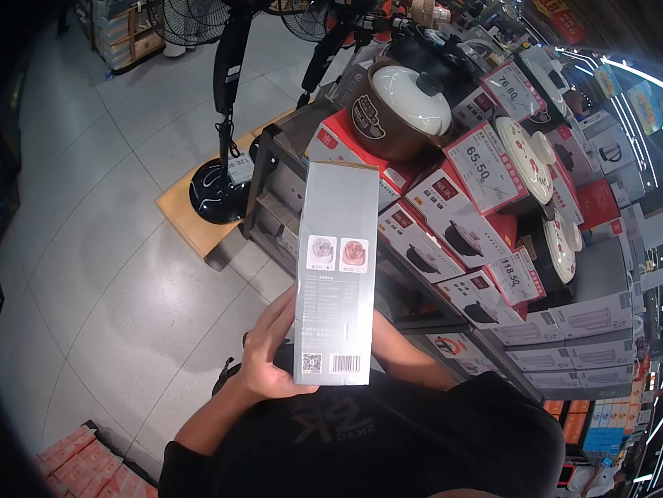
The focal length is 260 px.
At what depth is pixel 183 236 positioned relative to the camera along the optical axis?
1.014 m

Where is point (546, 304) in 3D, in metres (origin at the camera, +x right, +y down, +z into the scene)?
(0.556, 0.145, 0.479)

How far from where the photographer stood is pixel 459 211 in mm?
436

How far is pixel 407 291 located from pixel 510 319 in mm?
510

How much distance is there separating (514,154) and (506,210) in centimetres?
14.6

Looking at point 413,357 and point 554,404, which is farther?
point 554,404

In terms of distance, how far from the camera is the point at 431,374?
0.373m

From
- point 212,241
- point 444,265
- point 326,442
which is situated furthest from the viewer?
point 212,241

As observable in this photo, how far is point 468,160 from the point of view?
0.387 metres

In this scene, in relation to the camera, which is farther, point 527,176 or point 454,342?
point 454,342

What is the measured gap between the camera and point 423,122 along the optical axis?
426 mm

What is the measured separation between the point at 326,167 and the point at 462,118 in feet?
1.554

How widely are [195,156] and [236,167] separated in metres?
0.405

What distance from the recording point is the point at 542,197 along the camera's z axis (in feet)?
1.173

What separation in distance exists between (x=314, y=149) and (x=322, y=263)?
394mm

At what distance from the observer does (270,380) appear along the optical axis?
254 millimetres

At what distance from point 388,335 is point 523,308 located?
15.37 inches

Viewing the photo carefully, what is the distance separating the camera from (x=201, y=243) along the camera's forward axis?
1.051 meters

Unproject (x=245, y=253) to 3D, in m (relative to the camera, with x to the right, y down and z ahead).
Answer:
(-0.460, 0.022, 1.305)

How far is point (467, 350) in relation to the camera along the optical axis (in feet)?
2.955

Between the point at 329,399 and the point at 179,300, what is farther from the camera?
the point at 179,300

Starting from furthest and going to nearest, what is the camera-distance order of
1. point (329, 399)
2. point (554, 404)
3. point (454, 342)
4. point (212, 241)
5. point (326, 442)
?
point (554, 404) → point (212, 241) → point (454, 342) → point (329, 399) → point (326, 442)

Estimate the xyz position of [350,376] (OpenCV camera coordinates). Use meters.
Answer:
(0.015, 0.121, 0.220)
